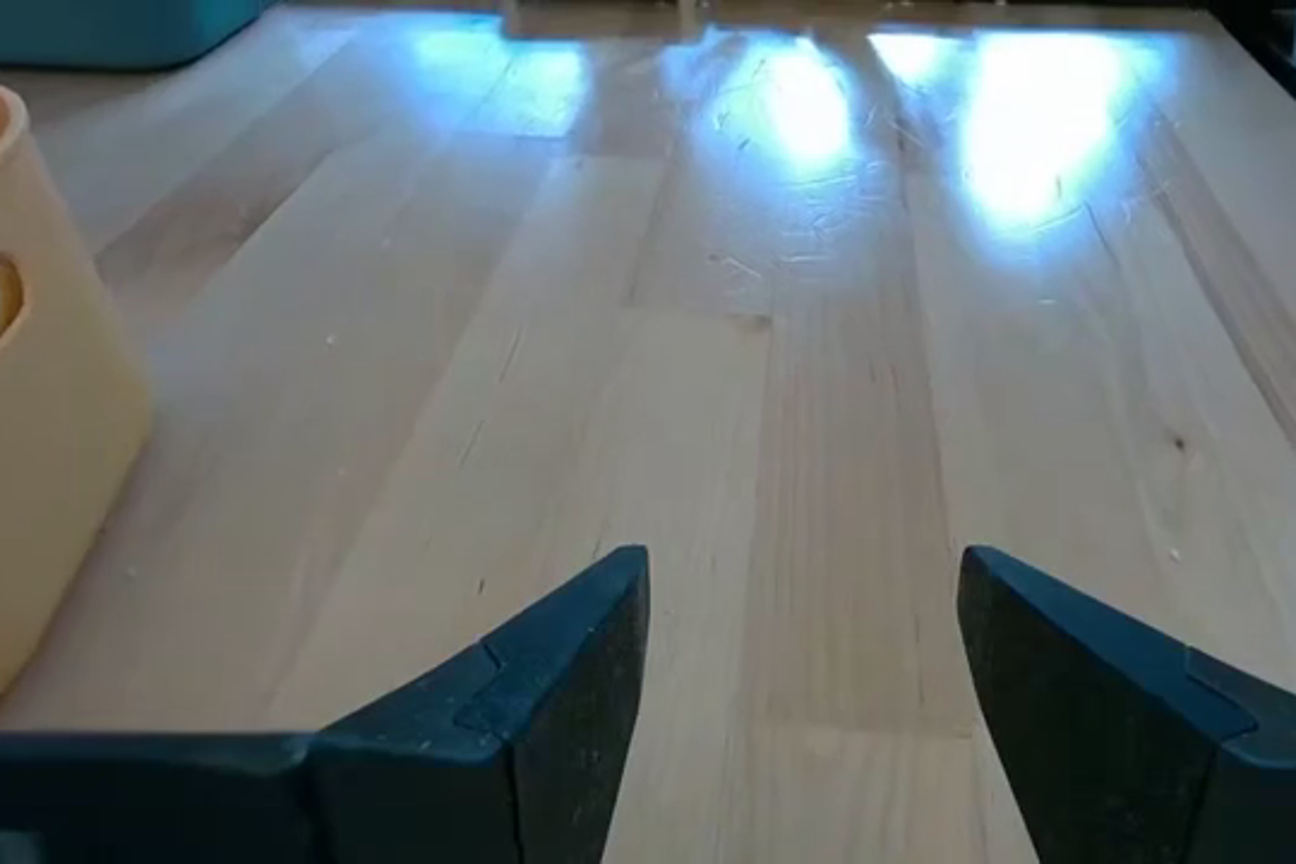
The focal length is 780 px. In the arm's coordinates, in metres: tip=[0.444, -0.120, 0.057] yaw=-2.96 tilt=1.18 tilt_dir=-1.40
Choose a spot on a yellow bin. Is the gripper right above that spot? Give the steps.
Yellow bin: pixel (54, 399)
Where the gripper would land: (775, 757)
Gap right in the image ≈ -0.148 m
Gap up in the image ≈ 0.053 m
Image right, in the arm's axes = (cos(yaw), sin(yaw)) = (cos(-2.96), sin(-2.96)) = (-0.984, -0.181)
Image up, in the arm's axes = (-sin(yaw), cos(yaw)) = (0.181, -0.984)
Move = gap right * image right + gap up * image up = -0.148 * (-0.984, -0.181) + 0.053 * (0.181, -0.984) = (0.155, -0.025) m
Goal = tip + move = (0.444, -0.120) + (0.155, -0.025) = (0.599, -0.145) m
Distance to move = sqrt(0.155^2 + (-0.025)^2) = 0.157 m
Lined up (within 0.02 m)? 0.157 >= 0.02, so no
